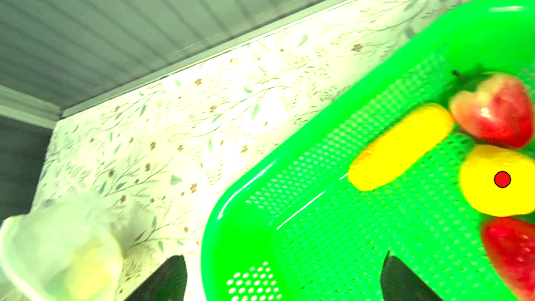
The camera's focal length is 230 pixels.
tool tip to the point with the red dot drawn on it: 20.2 cm
